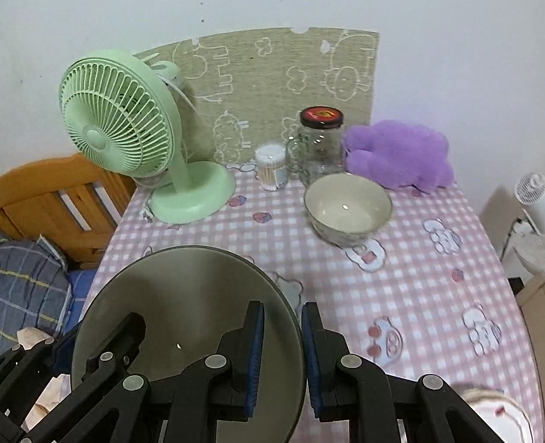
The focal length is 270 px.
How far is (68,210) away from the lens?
665mm

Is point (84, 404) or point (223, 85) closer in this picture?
point (84, 404)

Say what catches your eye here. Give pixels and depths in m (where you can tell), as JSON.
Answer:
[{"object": "cream bowl", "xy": [347, 208], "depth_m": 0.404}, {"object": "cotton swab box", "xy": [270, 166], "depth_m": 0.457}, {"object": "purple plush", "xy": [400, 153], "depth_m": 0.437}, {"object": "patterned plate", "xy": [500, 418]}, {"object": "green desk fan", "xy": [126, 140], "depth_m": 0.286}, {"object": "glass jar", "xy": [320, 146]}]

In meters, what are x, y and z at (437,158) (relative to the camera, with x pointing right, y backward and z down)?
(0.310, -0.430, -0.126)

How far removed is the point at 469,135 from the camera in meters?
0.471

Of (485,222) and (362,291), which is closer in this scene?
(362,291)

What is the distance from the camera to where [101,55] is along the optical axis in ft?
0.710

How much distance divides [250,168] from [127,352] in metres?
0.475

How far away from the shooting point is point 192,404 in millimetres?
55

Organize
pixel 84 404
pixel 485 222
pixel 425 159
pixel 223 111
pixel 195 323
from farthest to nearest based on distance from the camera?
1. pixel 485 222
2. pixel 223 111
3. pixel 425 159
4. pixel 195 323
5. pixel 84 404

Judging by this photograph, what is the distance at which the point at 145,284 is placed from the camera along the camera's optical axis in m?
0.131

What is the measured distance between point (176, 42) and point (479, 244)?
64.7cm

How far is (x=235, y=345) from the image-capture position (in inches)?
3.27

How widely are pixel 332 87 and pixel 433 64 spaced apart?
0.695 feet

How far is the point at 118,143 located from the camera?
29.0 cm

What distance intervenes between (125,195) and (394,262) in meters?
0.606

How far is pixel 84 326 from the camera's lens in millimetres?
112

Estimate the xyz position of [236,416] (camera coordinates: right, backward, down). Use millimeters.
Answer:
(-10, -59, 53)
